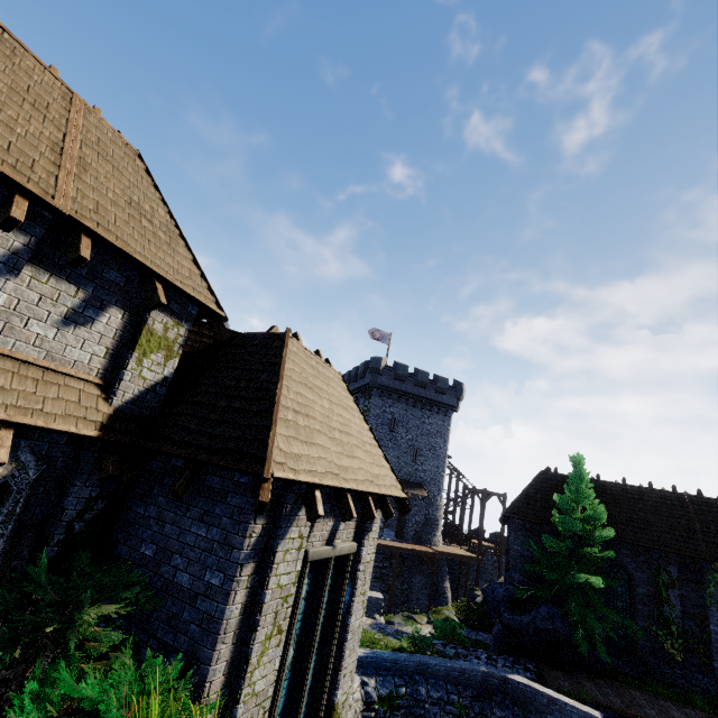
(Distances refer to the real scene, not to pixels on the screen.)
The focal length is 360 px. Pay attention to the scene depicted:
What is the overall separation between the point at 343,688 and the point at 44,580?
7.22m

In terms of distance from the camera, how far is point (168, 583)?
580 cm

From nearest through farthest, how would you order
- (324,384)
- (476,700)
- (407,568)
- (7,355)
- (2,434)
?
(2,434)
(7,355)
(324,384)
(476,700)
(407,568)

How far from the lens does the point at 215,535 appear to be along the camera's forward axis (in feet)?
19.0

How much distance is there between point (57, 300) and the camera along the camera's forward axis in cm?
575

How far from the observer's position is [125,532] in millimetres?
6562

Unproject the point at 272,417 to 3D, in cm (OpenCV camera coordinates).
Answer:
(-151, 102, 622)

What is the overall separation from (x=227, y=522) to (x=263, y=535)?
24.5 inches

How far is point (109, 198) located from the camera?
653 centimetres

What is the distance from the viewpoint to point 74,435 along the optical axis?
5.59 metres

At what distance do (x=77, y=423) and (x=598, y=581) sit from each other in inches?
816

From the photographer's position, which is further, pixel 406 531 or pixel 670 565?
pixel 406 531

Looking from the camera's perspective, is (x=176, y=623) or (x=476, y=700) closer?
(x=176, y=623)

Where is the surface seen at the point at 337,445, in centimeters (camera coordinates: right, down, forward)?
(-50, 197, 814)

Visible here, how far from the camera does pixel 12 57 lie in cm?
600

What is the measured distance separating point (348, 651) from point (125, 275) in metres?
9.64

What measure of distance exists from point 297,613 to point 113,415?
4.94 meters

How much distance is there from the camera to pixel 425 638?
1403 centimetres

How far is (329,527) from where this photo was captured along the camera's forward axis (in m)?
7.91

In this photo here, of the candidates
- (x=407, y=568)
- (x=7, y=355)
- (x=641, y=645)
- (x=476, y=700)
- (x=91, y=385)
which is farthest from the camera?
(x=407, y=568)

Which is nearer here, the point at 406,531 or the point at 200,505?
the point at 200,505

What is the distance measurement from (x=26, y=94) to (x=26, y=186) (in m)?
2.35

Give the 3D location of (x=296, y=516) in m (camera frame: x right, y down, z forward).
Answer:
(-1.11, 2.81, 6.40)
